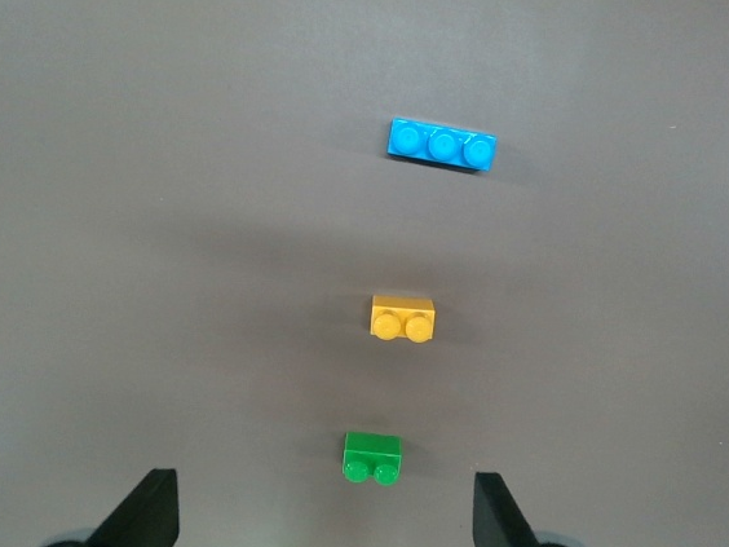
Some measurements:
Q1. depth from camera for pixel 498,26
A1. 46.2 centimetres.

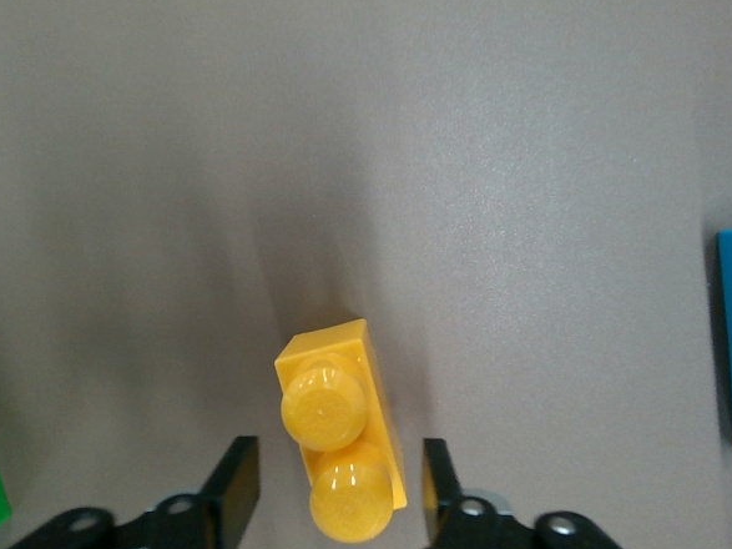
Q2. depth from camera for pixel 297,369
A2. 15.7 centimetres.

